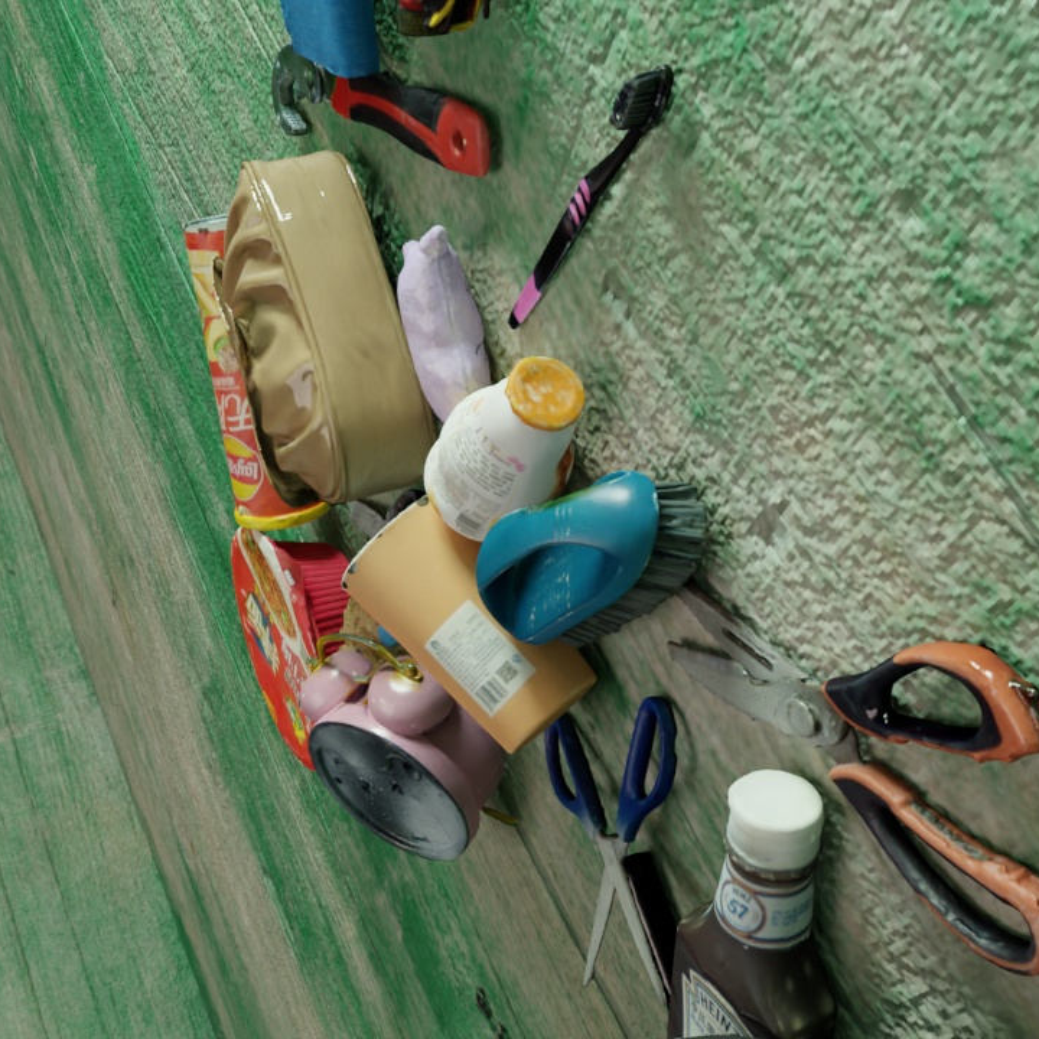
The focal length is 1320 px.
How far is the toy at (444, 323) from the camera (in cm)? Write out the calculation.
Edge pixels: (408, 240), (454, 407)
Actual span parallel to the image plane ≈ 8.8 cm
Apparent span = √((454 − 408)² + (407 − 240)²) = 173 px
Depth = focal length × actual span ÷ apparent span = 1320 × 8.8 ÷ 173 = 67.1 cm
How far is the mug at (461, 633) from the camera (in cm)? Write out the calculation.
Edge pixels: (379, 532), (559, 717)
Actual span parallel to the image plane ≈ 13.0 cm
Apparent span = √((559 − 379)² + (717 − 532)²) = 258 px
Depth = focal length × actual span ÷ apparent span = 1320 × 13.0 ÷ 258 = 66.5 cm
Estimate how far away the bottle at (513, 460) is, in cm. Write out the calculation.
Edge pixels: (428, 499), (585, 393)
Actual span parallel to the image plane ≈ 8.7 cm
Apparent span = √((585 − 428)² + (499 − 393)²) = 189 px
Depth = focal length × actual span ÷ apparent span = 1320 × 8.7 ÷ 189 = 60.8 cm
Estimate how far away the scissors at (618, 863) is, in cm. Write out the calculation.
Edge pixels: (663, 697), (661, 997)
Actual span parallel to the image plane ≈ 14.7 cm
Apparent span = √((663 − 661)² + (997 − 697)²) = 300 px
Depth = focal length × actual span ÷ apparent span = 1320 × 14.7 ÷ 300 = 64.7 cm
